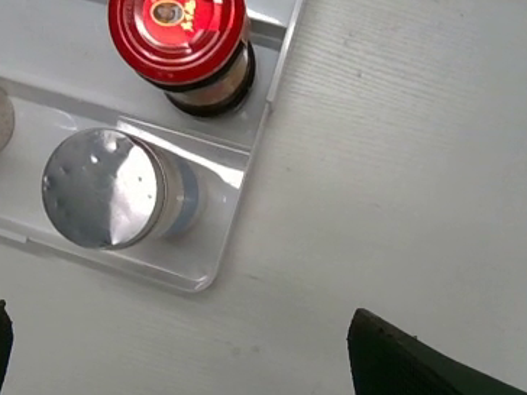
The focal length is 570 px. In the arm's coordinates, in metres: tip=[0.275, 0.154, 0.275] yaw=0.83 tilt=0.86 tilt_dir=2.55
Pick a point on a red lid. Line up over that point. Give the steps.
Red lid: pixel (177, 7)
Where the gripper would land: (255, 262)
Gap right in the image ~ -0.026 m
Gap up in the image ~ 0.128 m
Image right, in the arm's axes = (cos(yaw), sin(yaw)) = (cos(0.83), sin(0.83)) = (0.675, 0.738)
Image up, in the arm's axes = (-sin(yaw), cos(yaw)) = (-0.738, 0.675)
Move = gap right * image right + gap up * image up = -0.026 * (0.675, 0.738) + 0.128 * (-0.738, 0.675) = (-0.112, 0.067) m
New position = tip + move = (0.275, 0.154) + (-0.112, 0.067) = (0.163, 0.221) m
Distance to move = sqrt((-0.112)**2 + 0.067**2) = 0.131 m
Lined up to begin with (within 0.02 m)? 0.131 >= 0.02, so no
